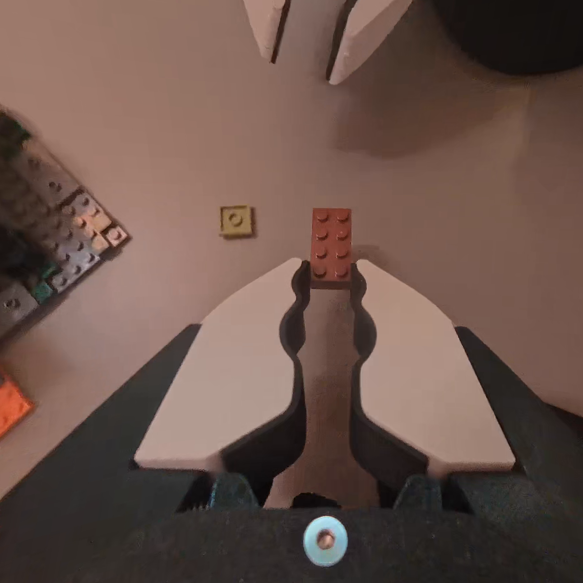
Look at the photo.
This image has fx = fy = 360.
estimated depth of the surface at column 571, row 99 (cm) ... 18
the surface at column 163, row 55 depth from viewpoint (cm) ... 20
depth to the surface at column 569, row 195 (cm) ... 17
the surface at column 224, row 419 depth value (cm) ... 7
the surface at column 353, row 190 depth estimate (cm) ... 18
